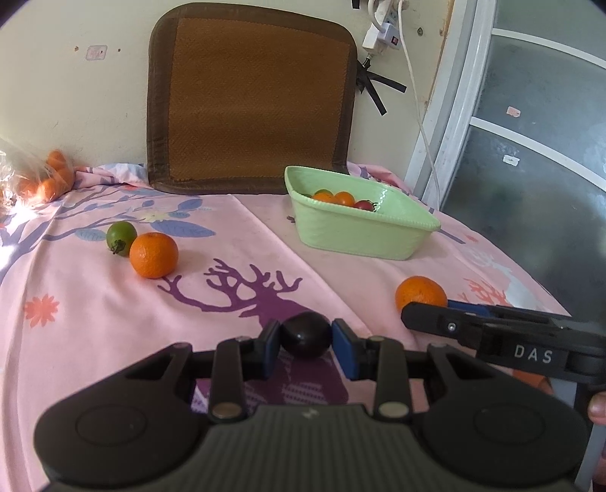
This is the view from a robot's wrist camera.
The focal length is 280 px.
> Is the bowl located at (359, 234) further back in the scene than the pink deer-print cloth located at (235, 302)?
Yep.
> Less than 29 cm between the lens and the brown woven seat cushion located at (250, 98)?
Nope.
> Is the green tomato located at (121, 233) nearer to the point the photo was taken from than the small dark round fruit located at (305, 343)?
Nope.
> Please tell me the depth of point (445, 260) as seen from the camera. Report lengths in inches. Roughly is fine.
About 13 in.
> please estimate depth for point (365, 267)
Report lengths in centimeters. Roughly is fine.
About 27 cm.
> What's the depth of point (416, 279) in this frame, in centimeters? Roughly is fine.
About 19 cm.
